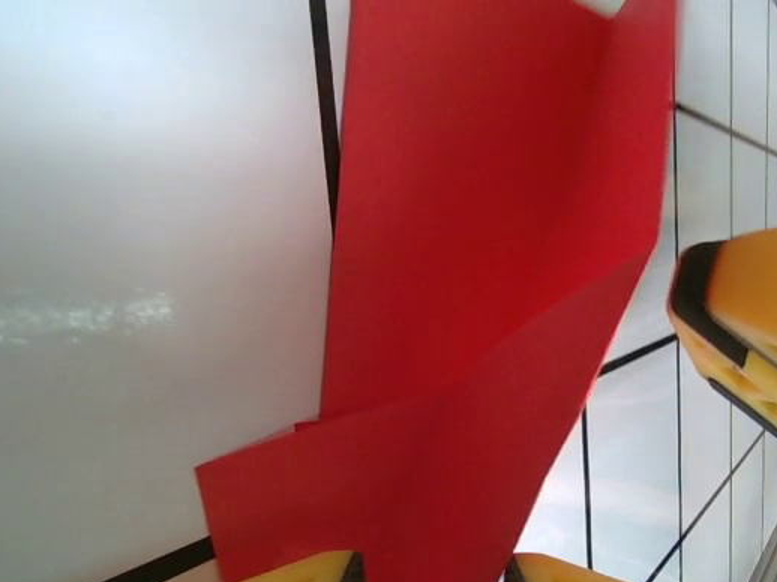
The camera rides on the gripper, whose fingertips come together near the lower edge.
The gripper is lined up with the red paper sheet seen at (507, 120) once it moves 0.7 in right and 2.4 in up.
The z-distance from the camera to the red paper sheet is 5.8 in.
